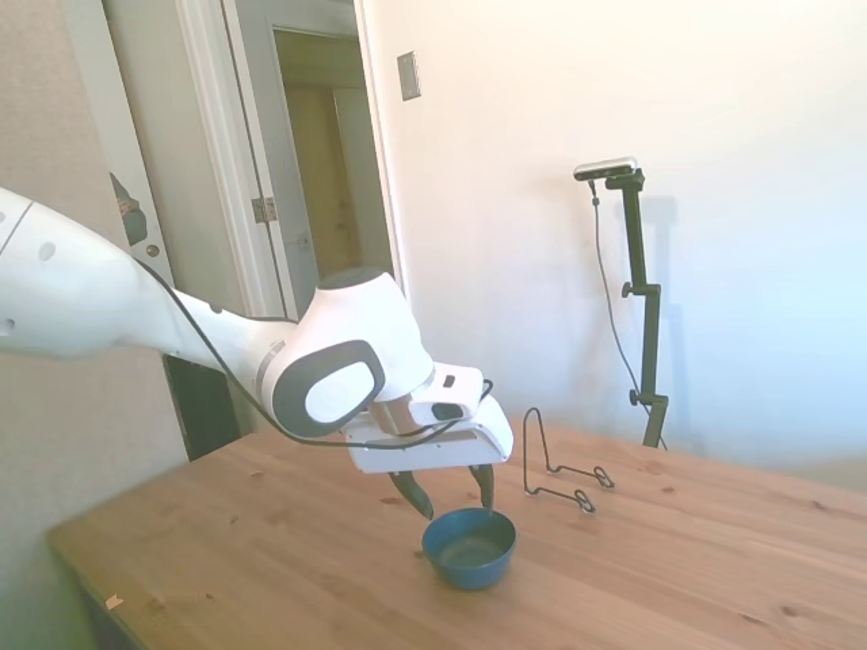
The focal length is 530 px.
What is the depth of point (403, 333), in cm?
53.2
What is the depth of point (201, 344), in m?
0.53
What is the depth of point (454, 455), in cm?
60.0
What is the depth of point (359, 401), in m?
0.50
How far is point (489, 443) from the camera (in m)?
0.58
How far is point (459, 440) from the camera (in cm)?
58.7
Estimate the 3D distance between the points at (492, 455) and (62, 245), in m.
0.44
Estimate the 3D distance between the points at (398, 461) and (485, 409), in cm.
13.5
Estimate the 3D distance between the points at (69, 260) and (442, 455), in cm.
40.4
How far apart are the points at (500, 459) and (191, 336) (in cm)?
34.8
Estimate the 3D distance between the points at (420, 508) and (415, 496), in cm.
2.2
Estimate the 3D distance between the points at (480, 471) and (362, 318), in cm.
23.8
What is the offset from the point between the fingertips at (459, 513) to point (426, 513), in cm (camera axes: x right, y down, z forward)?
-4.3, 0.0, 0.1
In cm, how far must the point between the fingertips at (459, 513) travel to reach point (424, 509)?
4.5
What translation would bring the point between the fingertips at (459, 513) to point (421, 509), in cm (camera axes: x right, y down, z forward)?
-4.8, -0.6, -0.1
